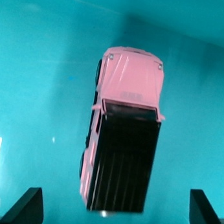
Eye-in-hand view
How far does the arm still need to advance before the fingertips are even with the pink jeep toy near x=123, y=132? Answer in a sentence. Depth-wise, along the approach, the pink jeep toy near x=123, y=132 lies in front of the fingers by 0.013 m.
